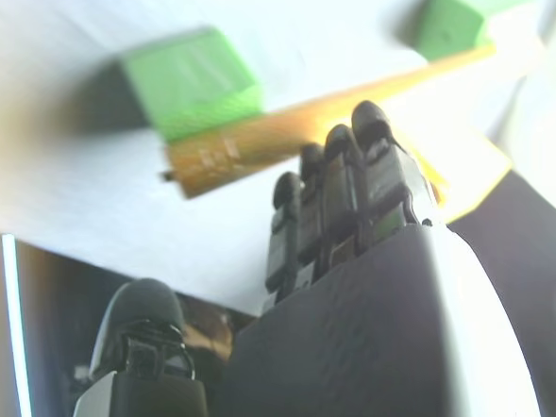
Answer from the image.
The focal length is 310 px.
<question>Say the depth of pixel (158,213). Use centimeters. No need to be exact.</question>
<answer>31 centimeters</answer>
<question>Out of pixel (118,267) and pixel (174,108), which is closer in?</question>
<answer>pixel (174,108)</answer>
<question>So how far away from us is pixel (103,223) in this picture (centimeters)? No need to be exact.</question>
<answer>28 centimeters</answer>
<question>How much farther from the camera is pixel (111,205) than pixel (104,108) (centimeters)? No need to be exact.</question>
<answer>6 centimeters</answer>
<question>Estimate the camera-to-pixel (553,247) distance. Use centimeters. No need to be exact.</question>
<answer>56 centimeters</answer>
